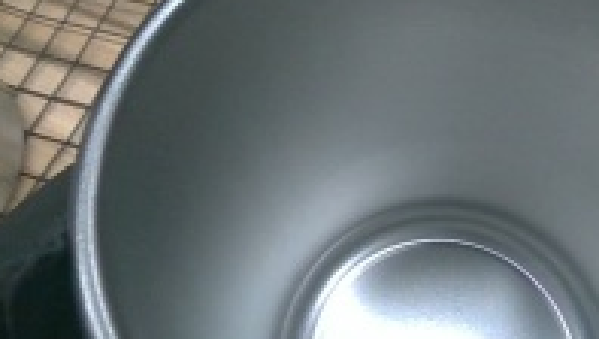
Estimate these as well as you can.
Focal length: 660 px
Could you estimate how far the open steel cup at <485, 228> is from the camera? 11.2 centimeters.
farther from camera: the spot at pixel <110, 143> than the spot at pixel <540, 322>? Nope.
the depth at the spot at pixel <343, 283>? 11.6 centimeters.
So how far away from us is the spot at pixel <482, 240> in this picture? 11.4 centimeters.
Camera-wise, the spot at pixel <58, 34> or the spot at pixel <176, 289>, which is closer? The spot at pixel <176, 289>.
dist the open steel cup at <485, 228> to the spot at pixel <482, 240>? 0.3 centimeters.
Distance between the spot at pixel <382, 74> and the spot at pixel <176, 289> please 4.1 centimeters.
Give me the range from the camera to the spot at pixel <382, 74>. 9.5 centimeters.
